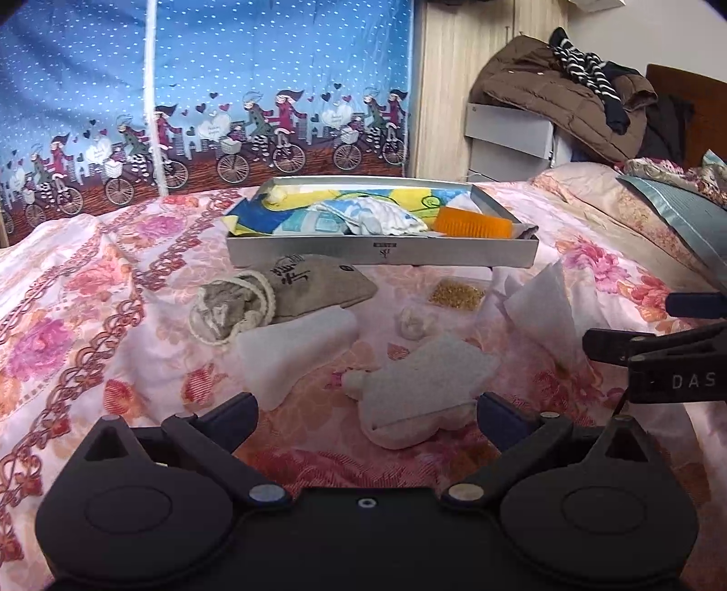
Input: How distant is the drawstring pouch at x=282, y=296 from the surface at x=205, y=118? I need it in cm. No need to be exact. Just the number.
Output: 90
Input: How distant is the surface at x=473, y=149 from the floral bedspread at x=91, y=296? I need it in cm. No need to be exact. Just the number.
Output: 129
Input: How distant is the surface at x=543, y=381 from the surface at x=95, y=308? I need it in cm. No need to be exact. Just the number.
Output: 42
